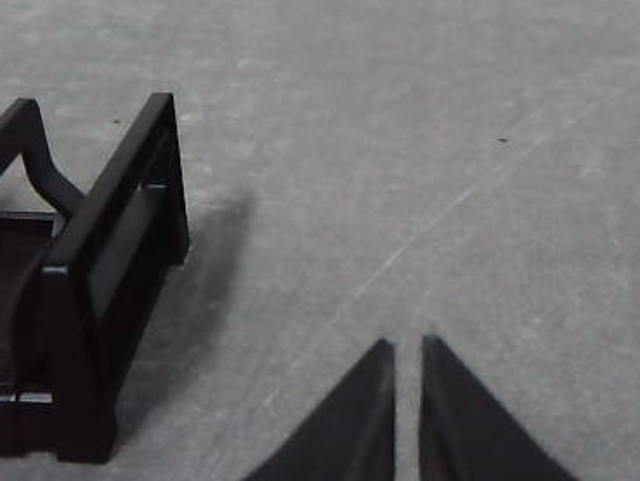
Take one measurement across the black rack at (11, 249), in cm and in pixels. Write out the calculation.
Actual span ≈ 12.5 cm
Endpoints: (10, 453), (12, 104)
Span in the image = √((12 − 10)² + (453 − 104)²) = 349 px
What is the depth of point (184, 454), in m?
0.26
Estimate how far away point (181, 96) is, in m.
0.49
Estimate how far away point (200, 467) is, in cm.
25.6
